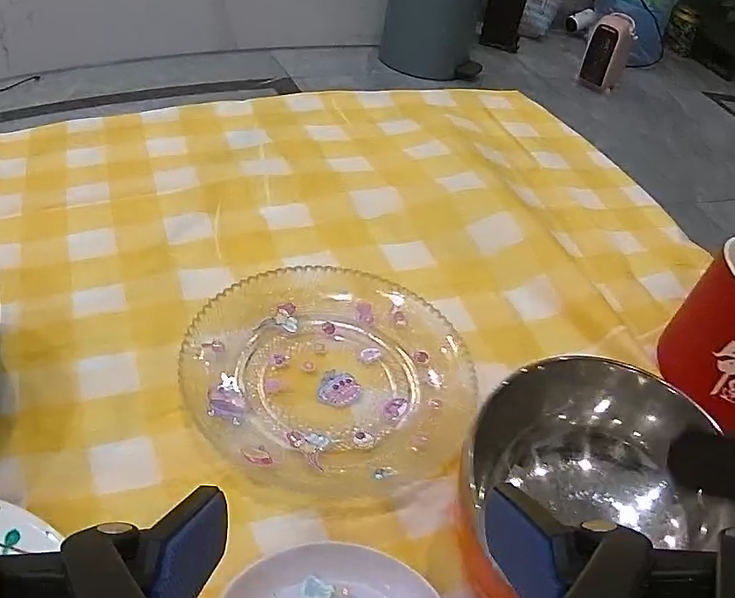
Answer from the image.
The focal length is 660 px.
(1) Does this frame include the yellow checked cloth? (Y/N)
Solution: Y
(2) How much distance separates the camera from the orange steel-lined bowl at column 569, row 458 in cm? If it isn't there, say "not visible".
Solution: 25.9cm
